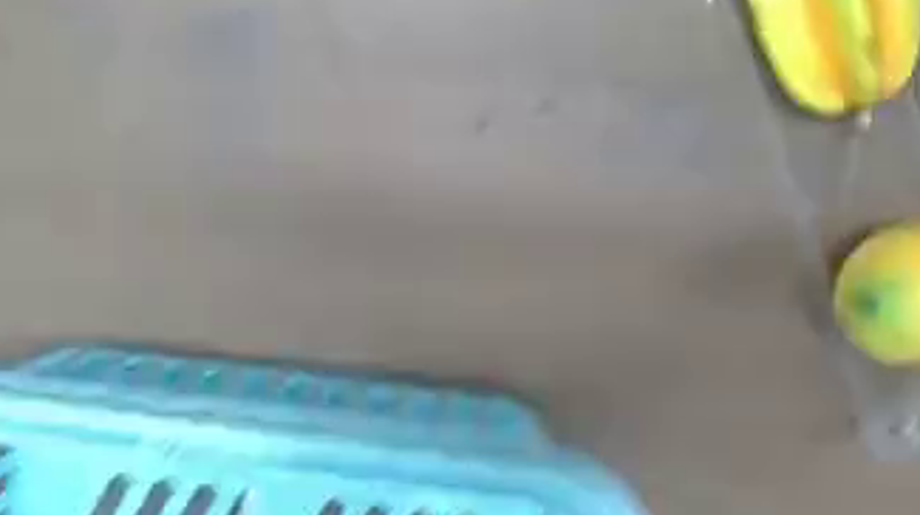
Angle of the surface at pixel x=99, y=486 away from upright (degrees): 86 degrees
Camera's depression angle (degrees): 80 degrees
